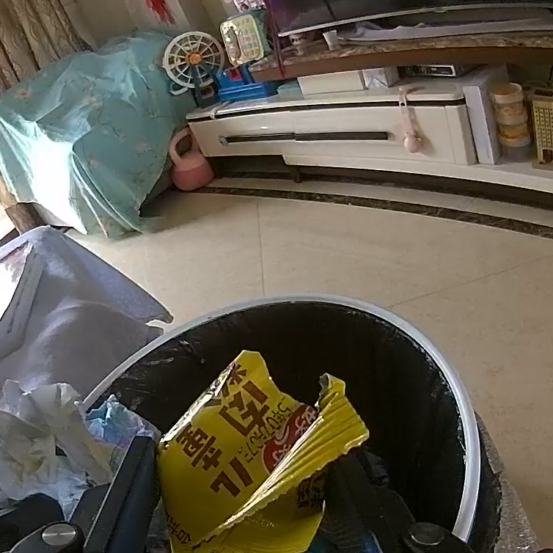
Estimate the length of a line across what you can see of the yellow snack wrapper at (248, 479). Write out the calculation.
Real size ≈ 4.5 cm
Opposite edges: (165, 435), (320, 518)
Size in pixels = √((320 − 165)² + (518 − 435)²) = 176 px
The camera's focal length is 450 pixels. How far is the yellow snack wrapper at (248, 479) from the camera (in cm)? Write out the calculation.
Depth = focal length × real size ÷ size in pixels = 450 × 4.5 ÷ 176 = 11.5 cm
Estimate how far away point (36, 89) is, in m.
1.790
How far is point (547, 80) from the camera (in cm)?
80.9
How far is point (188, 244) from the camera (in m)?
1.467
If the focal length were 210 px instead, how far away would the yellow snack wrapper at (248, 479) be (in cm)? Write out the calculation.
Depth = focal length × real size ÷ size in pixels = 210 × 4.5 ÷ 176 = 5.4 cm
